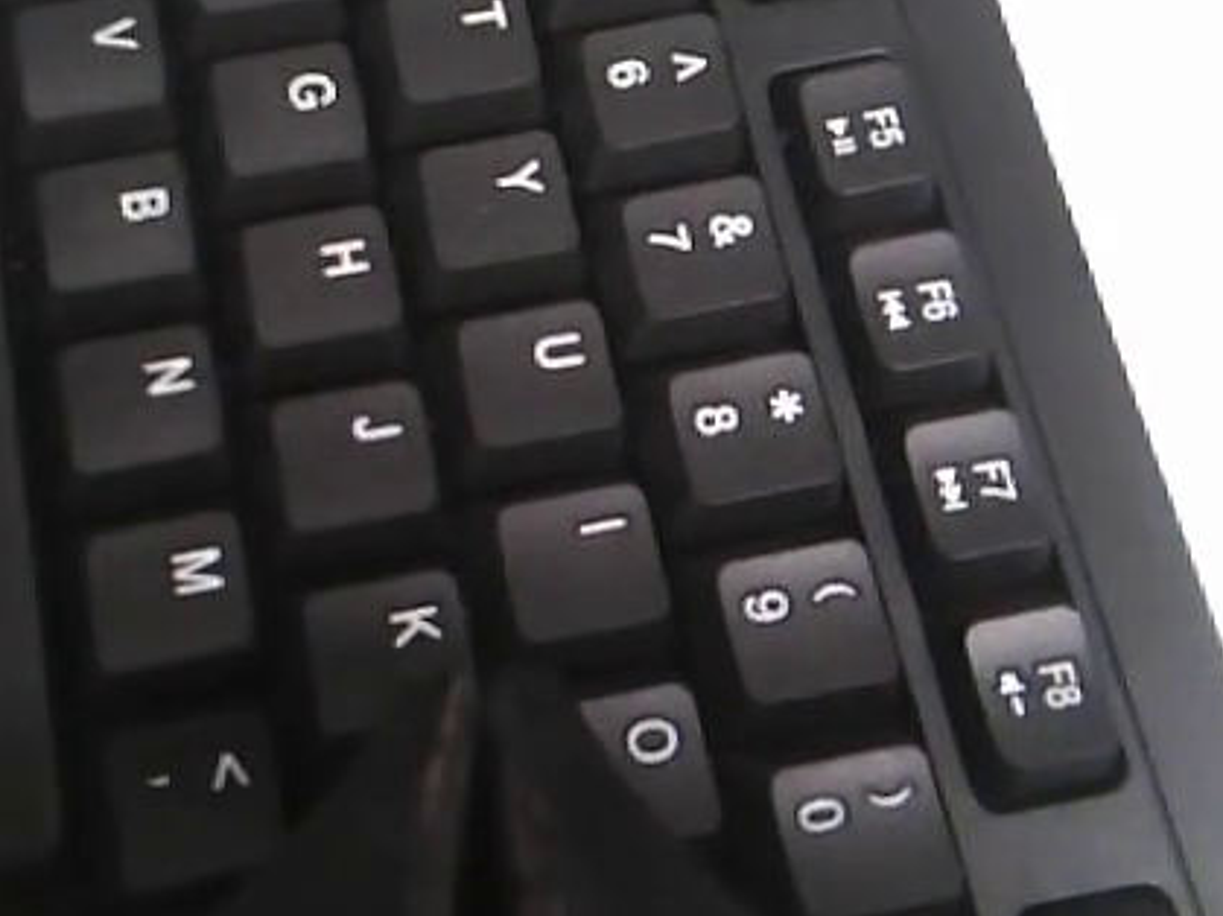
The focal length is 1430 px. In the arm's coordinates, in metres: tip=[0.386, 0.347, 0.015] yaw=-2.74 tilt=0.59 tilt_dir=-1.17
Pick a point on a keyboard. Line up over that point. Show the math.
Keyboard: pixel (264, 304)
Where the gripper would land: (476, 847)
Gap right in the image ≈ -0.021 m
Gap up in the image ≈ 0.051 m
Image right, in the arm's axes = (cos(yaw), sin(yaw)) = (cos(-2.74), sin(-2.74)) = (-0.920, -0.391)
Image up, in the arm's axes = (-sin(yaw), cos(yaw)) = (0.391, -0.920)
Move = gap right × image right + gap up × image up = -0.021 × (-0.920, -0.391) + 0.051 × (0.391, -0.920) = (0.039, -0.039) m
Goal = tip + move = (0.386, 0.347) + (0.039, -0.039) = (0.425, 0.308) m
Distance to move = √(0.039² + (-0.039)²) = 0.055 m
Lined up before the move (within 0.02 m)? 0.055 ≥ 0.02, so no
